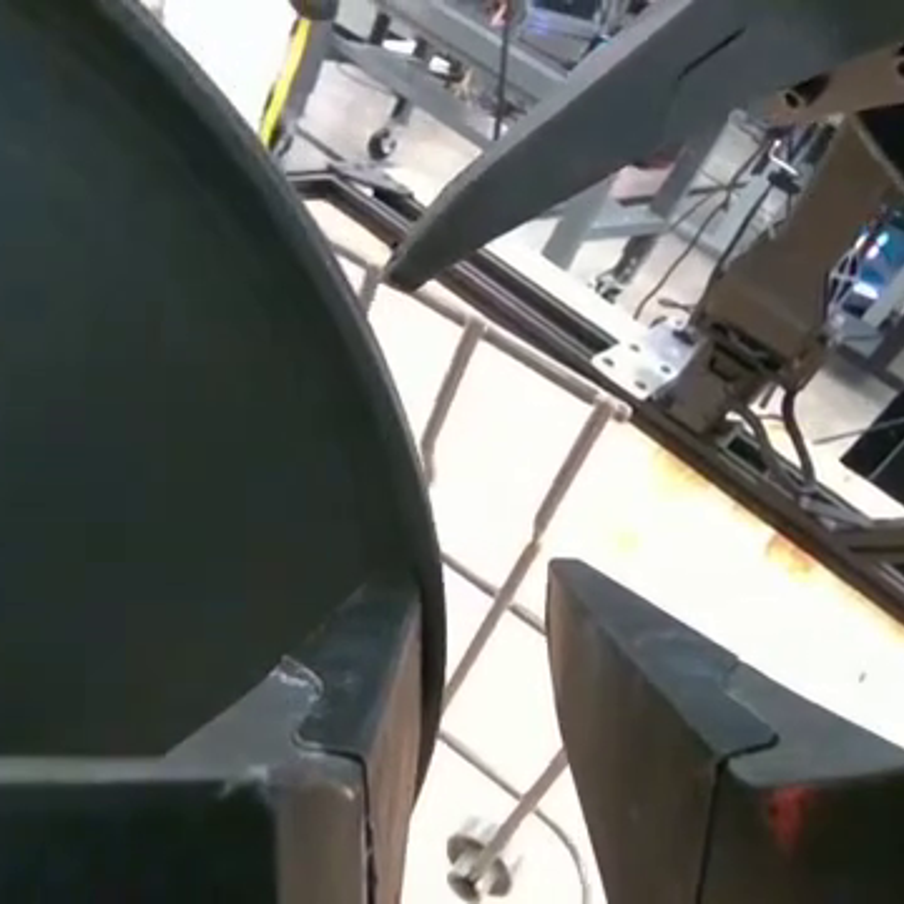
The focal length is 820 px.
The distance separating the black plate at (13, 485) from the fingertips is 0.08m.
